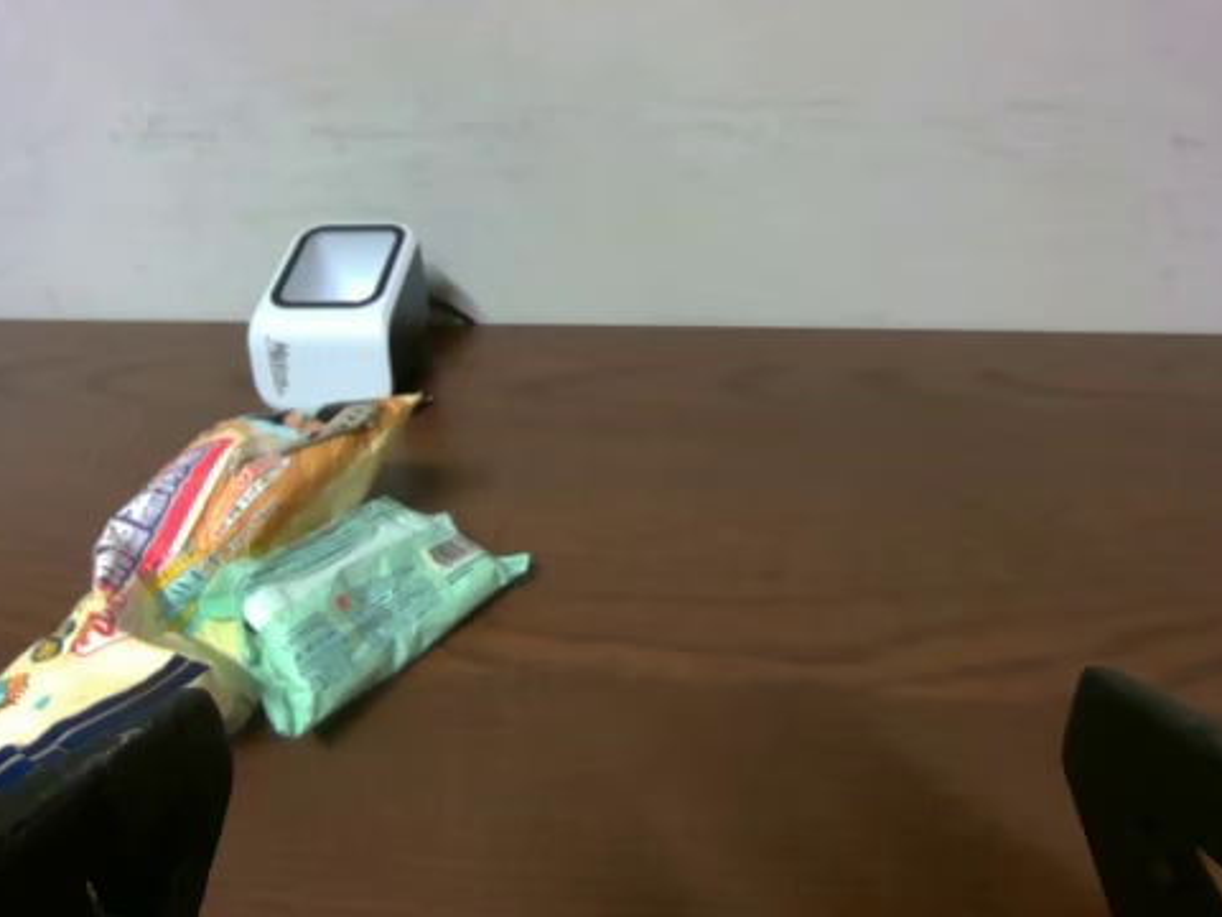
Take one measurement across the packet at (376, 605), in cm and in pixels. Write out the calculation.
Real size ≈ 6.4 cm
Opposite edges: (326, 530), (412, 660)
Size in pixels = √((412 − 326)² + (660 − 530)²) = 156 px
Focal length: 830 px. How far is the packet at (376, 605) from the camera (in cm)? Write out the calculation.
Distance = focal length × real size / size in pixels = 830 × 6.4 / 156 = 34.1 cm
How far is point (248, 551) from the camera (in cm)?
31.5
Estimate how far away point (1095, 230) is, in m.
0.55
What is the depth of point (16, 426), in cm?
51.0
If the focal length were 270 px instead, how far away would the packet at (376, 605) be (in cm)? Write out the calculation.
Distance = focal length × real size / size in pixels = 270 × 6.4 / 156 = 11.1 cm
